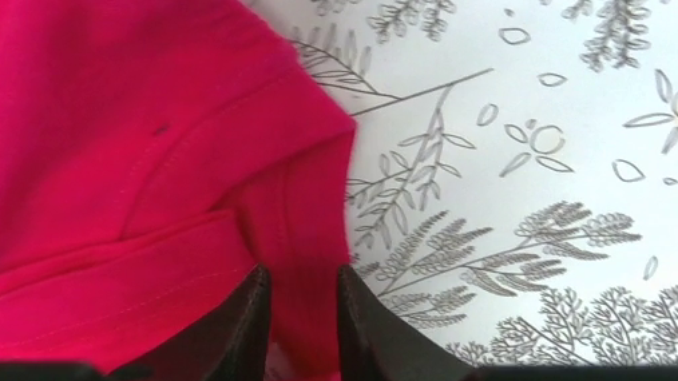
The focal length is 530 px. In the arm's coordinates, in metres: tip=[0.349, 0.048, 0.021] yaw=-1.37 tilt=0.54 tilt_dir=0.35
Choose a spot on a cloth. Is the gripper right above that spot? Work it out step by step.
Cloth: at (106, 142)
Where the gripper would land: (302, 274)
Gap right in the image ≈ -0.052 m
Gap up in the image ≈ 0.038 m
Image right, in the arm's axes = (cos(yaw), sin(yaw)) = (cos(-1.37), sin(-1.37)) = (0.199, -0.980)
Image up, in the arm's axes = (-sin(yaw), cos(yaw)) = (0.980, 0.199)
Move = gap right × image right + gap up × image up = -0.052 × (0.199, -0.980) + 0.038 × (0.980, 0.199) = (0.027, 0.059) m
Target = tip + move = (0.349, 0.048) + (0.027, 0.059) = (0.376, 0.107) m
Distance to move = √(0.027² + 0.059²) = 0.065 m
Lined up (within 0.02 m)? 0.065 ≥ 0.02, so no
